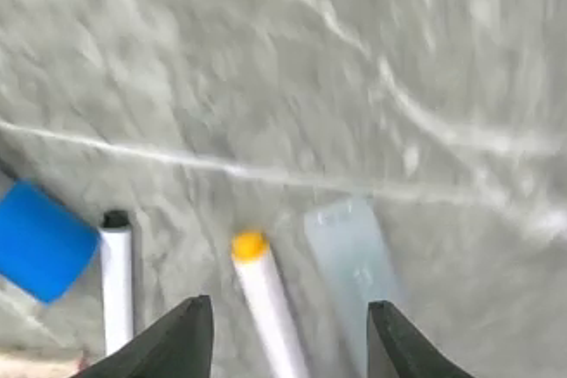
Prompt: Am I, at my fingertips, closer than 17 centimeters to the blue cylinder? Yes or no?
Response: yes

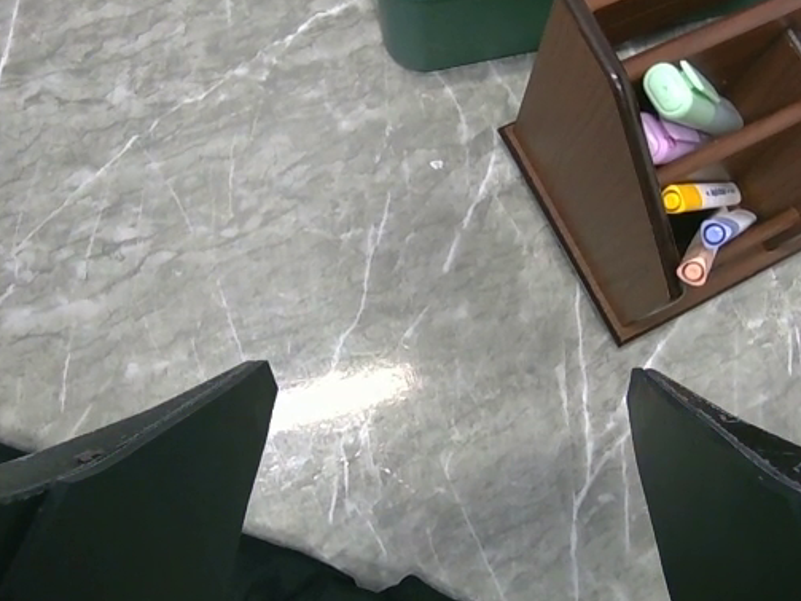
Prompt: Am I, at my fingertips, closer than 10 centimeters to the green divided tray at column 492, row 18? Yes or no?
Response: no

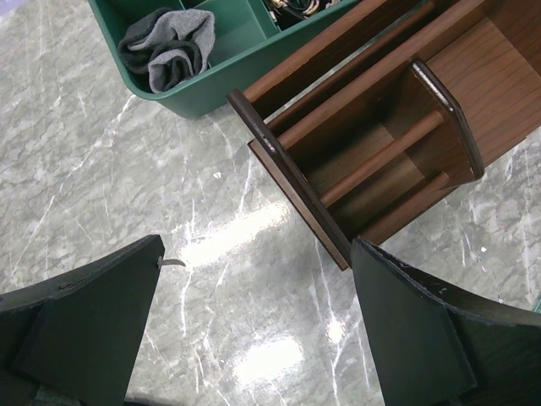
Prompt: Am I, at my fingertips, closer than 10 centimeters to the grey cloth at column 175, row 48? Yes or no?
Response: no

